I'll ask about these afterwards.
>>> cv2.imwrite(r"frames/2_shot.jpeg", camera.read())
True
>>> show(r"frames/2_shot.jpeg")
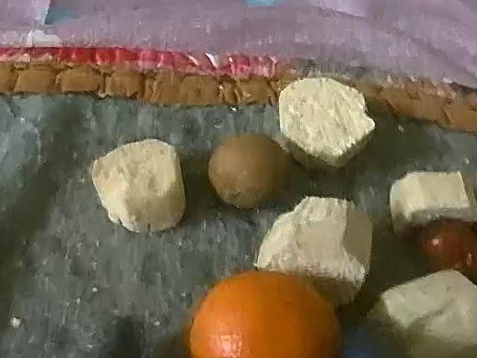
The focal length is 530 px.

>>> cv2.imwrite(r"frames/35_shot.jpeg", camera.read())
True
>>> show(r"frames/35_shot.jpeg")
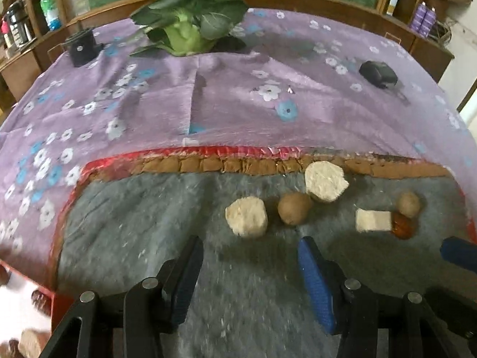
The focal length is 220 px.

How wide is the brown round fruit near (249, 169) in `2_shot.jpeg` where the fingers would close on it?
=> 2.3 centimetres
